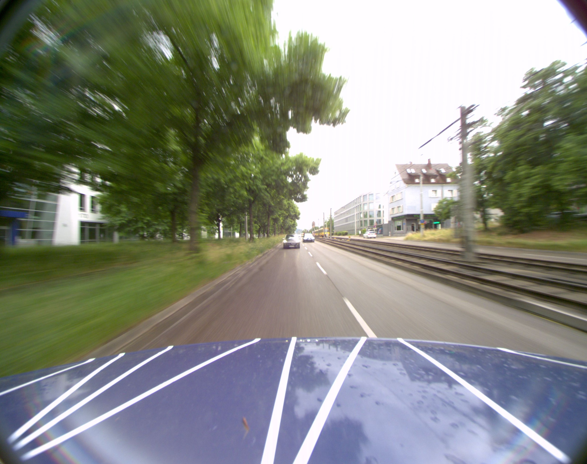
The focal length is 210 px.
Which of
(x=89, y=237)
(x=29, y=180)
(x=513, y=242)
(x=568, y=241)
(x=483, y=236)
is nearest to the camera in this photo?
(x=29, y=180)

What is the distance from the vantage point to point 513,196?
60.9 ft

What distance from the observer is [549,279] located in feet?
21.7

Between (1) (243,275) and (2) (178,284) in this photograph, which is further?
(1) (243,275)

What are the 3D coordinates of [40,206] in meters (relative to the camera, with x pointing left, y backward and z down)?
(31.76, -25.81, -3.48)

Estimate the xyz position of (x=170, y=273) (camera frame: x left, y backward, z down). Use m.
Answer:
(3.27, -5.41, 1.02)

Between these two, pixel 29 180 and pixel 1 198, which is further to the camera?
pixel 29 180

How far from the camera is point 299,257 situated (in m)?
13.7

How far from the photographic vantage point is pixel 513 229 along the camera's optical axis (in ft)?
67.0

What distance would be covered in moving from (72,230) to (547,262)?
4057 cm

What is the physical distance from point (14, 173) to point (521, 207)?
32.7m

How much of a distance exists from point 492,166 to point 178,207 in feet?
99.2

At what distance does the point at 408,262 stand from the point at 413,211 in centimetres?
4085

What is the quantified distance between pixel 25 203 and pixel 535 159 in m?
35.8

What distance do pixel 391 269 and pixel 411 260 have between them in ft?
11.2

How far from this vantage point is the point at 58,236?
78.9 ft

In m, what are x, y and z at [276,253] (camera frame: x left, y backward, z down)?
(1.51, -17.02, 1.61)

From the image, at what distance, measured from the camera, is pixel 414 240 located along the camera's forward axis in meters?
33.0

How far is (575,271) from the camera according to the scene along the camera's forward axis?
312 inches

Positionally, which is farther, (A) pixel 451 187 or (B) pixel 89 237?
(A) pixel 451 187

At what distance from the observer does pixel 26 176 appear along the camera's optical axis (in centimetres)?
882

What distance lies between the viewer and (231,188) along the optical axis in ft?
53.1

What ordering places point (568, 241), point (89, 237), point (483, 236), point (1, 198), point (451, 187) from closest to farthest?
point (1, 198) < point (568, 241) < point (483, 236) < point (89, 237) < point (451, 187)
